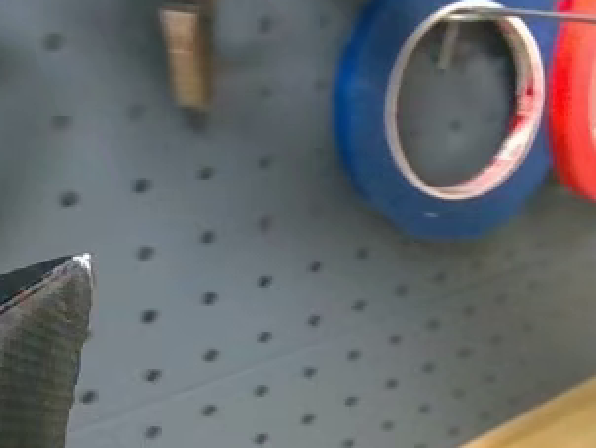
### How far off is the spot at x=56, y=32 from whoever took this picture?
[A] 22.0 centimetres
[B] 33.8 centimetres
[A]

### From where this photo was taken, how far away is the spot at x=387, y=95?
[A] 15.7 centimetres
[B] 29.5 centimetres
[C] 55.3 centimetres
[B]

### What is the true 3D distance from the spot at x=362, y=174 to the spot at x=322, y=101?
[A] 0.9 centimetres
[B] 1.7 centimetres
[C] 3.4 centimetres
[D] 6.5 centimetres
[C]

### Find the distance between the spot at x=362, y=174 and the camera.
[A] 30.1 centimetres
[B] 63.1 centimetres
[A]

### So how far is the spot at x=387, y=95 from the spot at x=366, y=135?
1.7 centimetres

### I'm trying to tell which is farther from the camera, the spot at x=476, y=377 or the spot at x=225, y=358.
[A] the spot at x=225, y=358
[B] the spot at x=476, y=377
[B]

